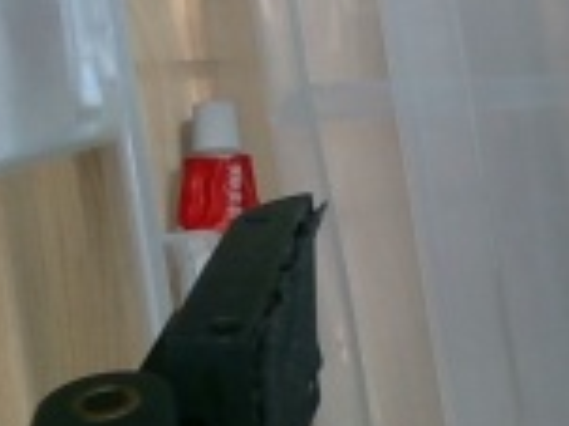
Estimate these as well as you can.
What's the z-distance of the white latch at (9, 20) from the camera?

20.6 centimeters

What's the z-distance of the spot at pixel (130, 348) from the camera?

26.4 centimeters

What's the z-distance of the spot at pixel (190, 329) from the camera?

8.1 centimeters

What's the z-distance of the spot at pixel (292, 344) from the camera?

9.1 centimeters

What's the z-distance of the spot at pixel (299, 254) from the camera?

10.0 centimeters

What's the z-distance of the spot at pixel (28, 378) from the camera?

25.4 centimeters

